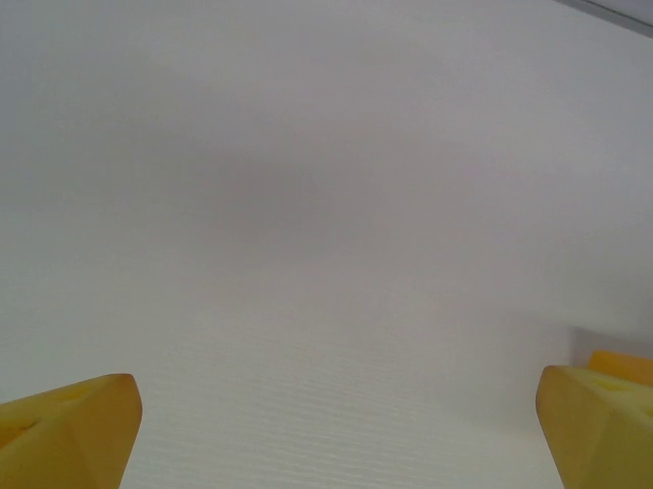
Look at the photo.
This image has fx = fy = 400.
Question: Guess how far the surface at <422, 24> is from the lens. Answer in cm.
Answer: 35.7cm.

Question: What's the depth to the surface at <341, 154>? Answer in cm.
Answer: About 29.7cm.

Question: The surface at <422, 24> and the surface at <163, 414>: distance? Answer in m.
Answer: They're about 0.368m apart.

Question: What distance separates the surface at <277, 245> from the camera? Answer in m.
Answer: Looks like 0.266m.

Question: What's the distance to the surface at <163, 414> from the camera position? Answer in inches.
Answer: 8.7in, roughly.

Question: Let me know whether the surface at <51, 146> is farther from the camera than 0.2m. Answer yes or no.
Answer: Yes

